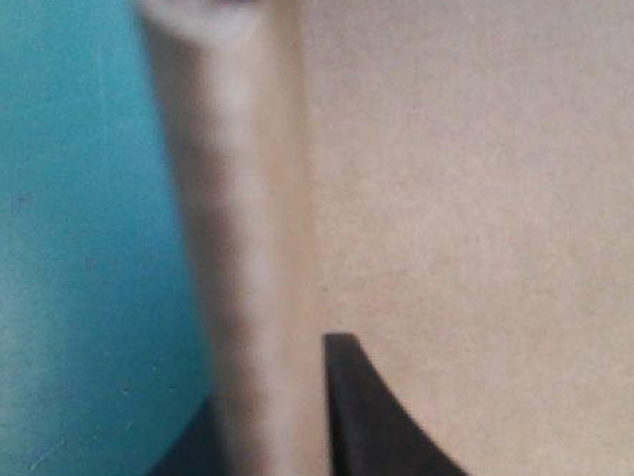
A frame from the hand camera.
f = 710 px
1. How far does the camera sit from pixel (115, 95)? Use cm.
~26.9 cm
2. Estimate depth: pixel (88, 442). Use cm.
~26.6 cm
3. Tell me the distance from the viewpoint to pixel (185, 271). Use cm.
~27.0 cm
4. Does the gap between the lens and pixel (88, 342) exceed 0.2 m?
yep
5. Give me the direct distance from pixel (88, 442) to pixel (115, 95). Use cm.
~13.0 cm
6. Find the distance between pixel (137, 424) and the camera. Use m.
~0.268 m
